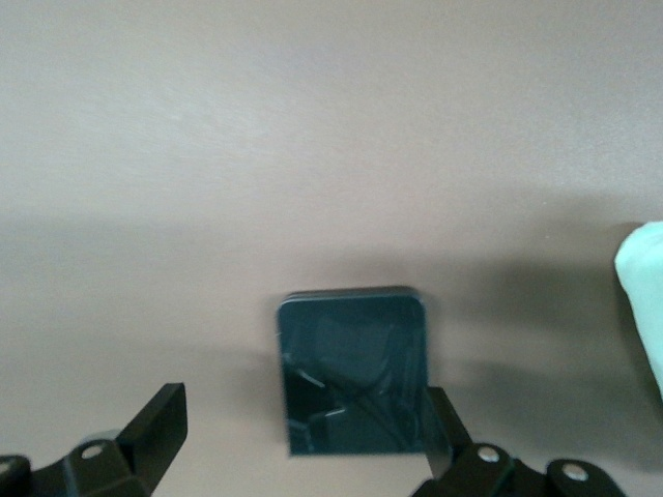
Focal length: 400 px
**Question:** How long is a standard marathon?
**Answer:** A marathon is about 42.2 kilometres, or 26.2 miles, long.

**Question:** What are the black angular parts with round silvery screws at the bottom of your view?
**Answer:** They are the fingers of my gripper.

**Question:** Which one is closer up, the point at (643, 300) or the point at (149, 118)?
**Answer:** the point at (643, 300)

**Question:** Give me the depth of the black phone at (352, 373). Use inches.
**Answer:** 8 inches

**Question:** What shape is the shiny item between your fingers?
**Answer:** A rectangle with rounded corners.

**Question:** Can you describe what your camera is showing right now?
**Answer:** I'm looking at a pale, plain surface with a dark, glossy item near the bottom middle, between my two black gripper fingers. At the right edge, part of a pale mint-green object is in view. Soft shadows fall across the surface.

